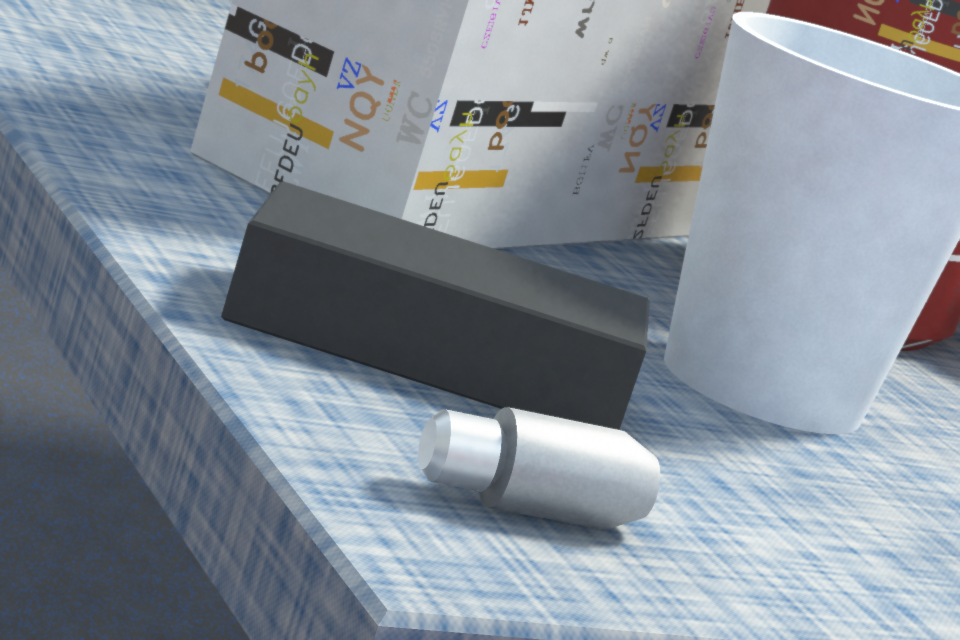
> What's the length of the vector from the box at 437,308 to the plug at 542,466, in millimeters? Answer in JSON.
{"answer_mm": 70}
> What's the camera's distance to the box at 437,308, in millimeters? Answer in JSON.
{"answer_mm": 513}
> Depth reading at pixel 406,287, in millimeters? Answer in JSON.
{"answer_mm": 512}
> If you stretched a string from pixel 816,98 straight to the cup at 815,222, how long would it be, in millimeters? Answer in JSON.
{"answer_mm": 28}
> Report the depth value at the cup at 815,222. [millimeters] Answer in JSON.
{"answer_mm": 549}
> What's the additional depth of pixel 626,197 compared with pixel 749,68, in millimeters? Answer in JSON.
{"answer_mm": 128}
